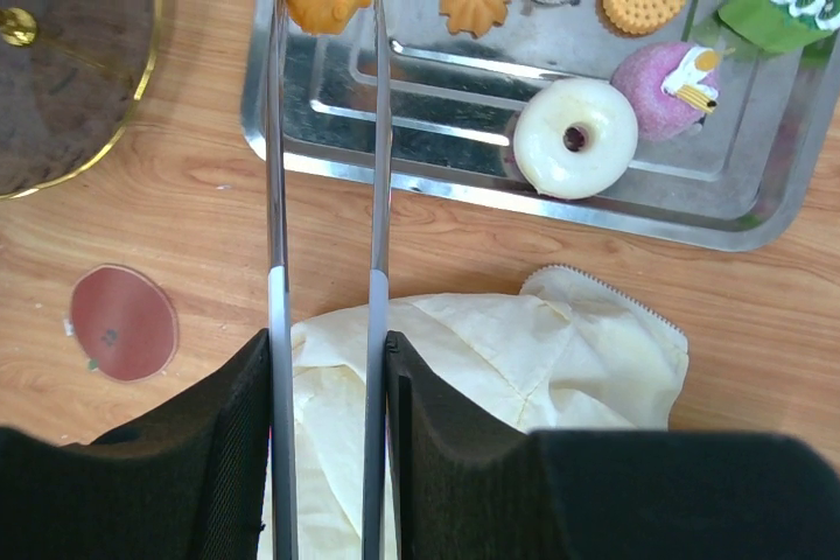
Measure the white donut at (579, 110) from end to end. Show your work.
Actual span ≈ 6.6 cm
Endpoints: (544, 90), (607, 185)
Span in the image = sqrt((607 - 544)^2 + (185 - 90)^2) = 114 px
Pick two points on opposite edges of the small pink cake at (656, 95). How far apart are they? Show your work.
Actual span ≈ 5.4 cm
Endpoints: (649, 45), (664, 139)
Span in the image = sqrt((664 - 649)^2 + (139 - 45)^2) = 95 px
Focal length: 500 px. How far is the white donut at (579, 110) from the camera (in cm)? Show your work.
Depth = focal length * actual span / span in the image = 500 * 6.6 / 114 = 28.9 cm
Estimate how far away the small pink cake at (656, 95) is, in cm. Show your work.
Depth = focal length * actual span / span in the image = 500 * 5.4 / 95 = 28.4 cm
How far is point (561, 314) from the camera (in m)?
0.272
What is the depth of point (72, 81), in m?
0.344
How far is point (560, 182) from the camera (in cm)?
29.1
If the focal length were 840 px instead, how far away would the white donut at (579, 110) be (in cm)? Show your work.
Depth = focal length * actual span / span in the image = 840 * 6.6 / 114 = 48.6 cm
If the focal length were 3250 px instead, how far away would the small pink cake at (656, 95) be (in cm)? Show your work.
Depth = focal length * actual span / span in the image = 3250 * 5.4 / 95 = 184.7 cm
